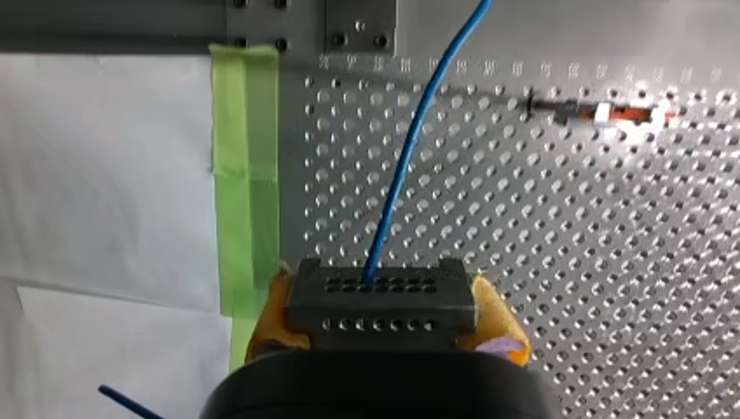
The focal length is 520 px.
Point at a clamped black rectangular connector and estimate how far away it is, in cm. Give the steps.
Pixel: (407, 311)
Edges: (287, 304), (473, 304)
Size in pixels = 473 - 287 = 186 px
Actual size ≈ 4.4 cm
Depth = focal length · actual size / size in pixels = 520 · 4.4 / 186 = 12.3 cm
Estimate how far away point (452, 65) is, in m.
0.38
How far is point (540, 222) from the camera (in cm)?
41.0
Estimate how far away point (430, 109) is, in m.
0.39
